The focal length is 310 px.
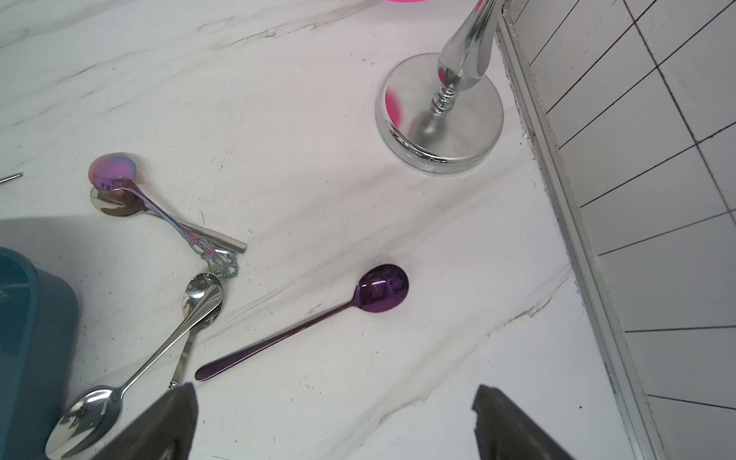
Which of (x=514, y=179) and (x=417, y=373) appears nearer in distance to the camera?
(x=417, y=373)

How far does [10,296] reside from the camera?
0.259m

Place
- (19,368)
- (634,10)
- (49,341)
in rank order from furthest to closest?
(634,10) → (49,341) → (19,368)

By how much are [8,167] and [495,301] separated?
0.533 metres

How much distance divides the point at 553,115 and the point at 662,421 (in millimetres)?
344

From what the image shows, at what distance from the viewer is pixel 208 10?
0.400 meters

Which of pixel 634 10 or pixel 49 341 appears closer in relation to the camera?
pixel 49 341

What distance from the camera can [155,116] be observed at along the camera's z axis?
1.118 ft

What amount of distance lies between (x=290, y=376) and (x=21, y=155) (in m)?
0.372

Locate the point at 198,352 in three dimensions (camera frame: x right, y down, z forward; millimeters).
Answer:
(-156, 105, 273)

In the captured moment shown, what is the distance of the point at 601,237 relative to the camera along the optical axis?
15.76 inches

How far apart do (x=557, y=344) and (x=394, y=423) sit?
0.172 meters

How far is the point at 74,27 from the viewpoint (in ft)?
1.199

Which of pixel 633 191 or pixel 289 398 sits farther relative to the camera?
pixel 633 191

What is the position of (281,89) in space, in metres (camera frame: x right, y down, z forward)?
(-0.109, -0.162, 0.375)

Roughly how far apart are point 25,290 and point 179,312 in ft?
0.480

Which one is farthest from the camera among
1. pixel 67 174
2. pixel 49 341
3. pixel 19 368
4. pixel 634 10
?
pixel 634 10

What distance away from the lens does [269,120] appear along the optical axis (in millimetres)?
359

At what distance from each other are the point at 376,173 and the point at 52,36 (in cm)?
44.9

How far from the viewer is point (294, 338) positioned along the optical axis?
290 mm

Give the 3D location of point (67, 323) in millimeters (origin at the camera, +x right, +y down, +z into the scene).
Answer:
(-264, 76, 247)

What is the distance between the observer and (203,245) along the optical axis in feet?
0.986

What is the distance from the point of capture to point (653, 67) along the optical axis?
33.2 centimetres
